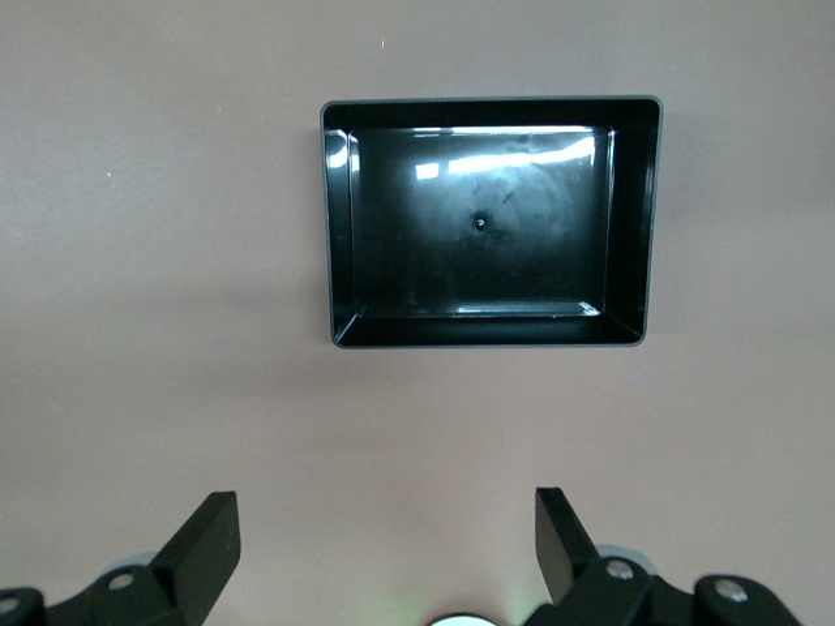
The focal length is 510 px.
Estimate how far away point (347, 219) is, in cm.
58.2
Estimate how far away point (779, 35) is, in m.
0.544
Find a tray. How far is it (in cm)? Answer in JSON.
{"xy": [491, 221], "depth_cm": 59.2}
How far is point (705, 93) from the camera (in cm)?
55.8
